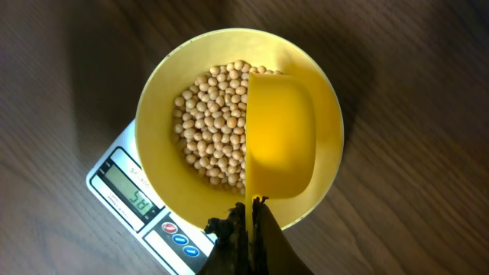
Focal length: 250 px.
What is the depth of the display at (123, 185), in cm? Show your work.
True span ≈ 5.2 cm
Opposite edges: (108, 169), (148, 210)
Span in the image = sqrt((148 - 108)^2 + (210 - 169)^2) = 57 px
Depth = focal length * true span / span in the image = 250 * 5.2 / 57 = 22.8 cm
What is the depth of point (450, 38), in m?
0.19
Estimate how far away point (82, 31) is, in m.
0.23
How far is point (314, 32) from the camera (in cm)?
20.5
